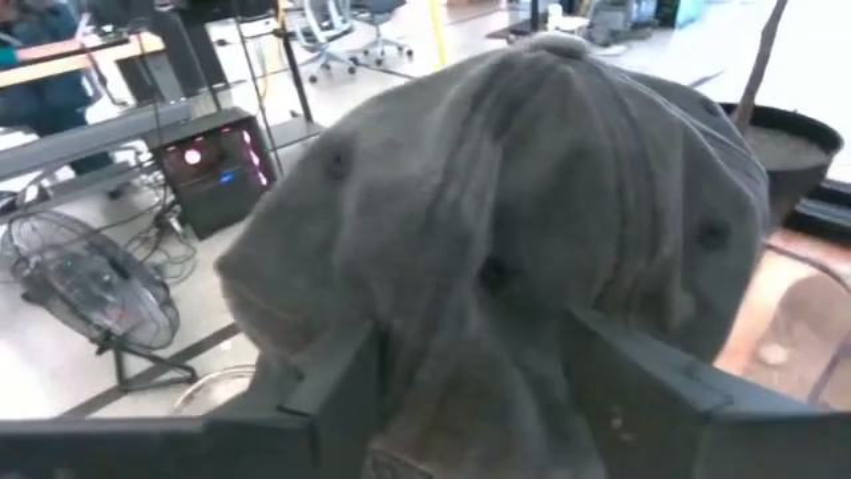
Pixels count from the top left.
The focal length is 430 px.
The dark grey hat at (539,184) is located 3.8 cm from the end effector's fingertips.
